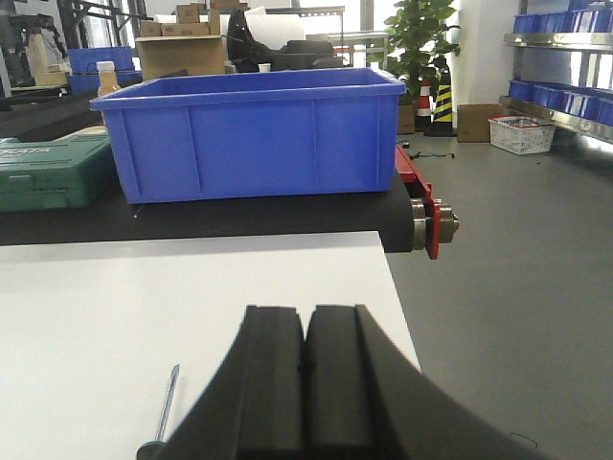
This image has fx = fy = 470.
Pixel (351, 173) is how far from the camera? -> Around 76.4 cm.
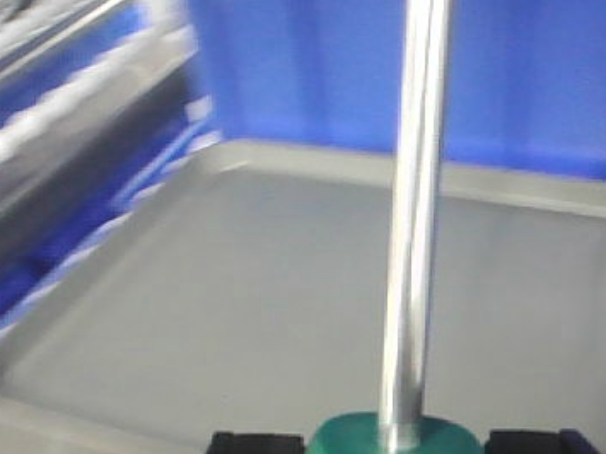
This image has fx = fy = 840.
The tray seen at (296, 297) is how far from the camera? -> Around 48.1 cm.
